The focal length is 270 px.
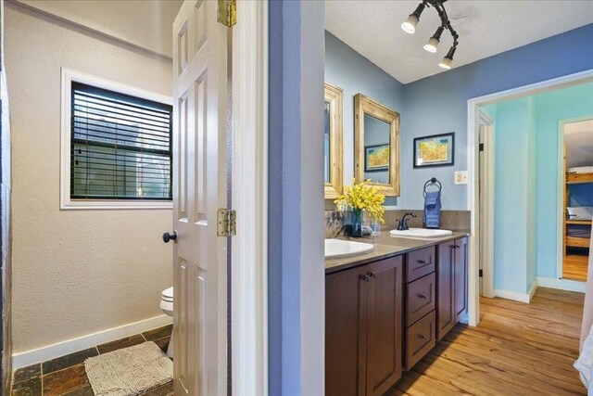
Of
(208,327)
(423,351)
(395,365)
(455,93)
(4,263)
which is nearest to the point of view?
(4,263)

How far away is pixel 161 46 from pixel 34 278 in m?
1.86

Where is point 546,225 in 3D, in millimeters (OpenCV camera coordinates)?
(3086, 344, 3393)

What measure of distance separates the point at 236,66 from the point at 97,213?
177cm

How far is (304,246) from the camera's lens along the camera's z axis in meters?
0.76

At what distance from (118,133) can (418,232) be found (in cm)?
255

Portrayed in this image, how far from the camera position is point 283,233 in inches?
31.8

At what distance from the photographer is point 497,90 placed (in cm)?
232

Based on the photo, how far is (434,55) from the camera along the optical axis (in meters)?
2.35

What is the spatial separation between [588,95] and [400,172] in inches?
95.3

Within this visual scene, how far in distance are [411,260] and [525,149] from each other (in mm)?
2467

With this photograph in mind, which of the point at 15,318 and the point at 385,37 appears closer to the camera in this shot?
the point at 15,318

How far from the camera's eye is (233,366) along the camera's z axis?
848 mm

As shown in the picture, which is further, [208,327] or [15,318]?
[15,318]

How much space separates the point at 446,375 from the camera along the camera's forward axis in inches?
66.6

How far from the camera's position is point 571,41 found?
202cm

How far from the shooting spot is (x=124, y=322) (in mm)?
2084

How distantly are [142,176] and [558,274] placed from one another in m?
4.70

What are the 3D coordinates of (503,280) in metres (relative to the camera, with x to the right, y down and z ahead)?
(2.31, 0.92, 3.06)

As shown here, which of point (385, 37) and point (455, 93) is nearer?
point (385, 37)

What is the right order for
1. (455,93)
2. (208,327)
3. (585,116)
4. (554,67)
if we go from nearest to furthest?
1. (208,327)
2. (554,67)
3. (455,93)
4. (585,116)

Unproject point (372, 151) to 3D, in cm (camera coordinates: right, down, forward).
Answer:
(67, -40, 239)

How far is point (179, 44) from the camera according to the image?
4.46 ft
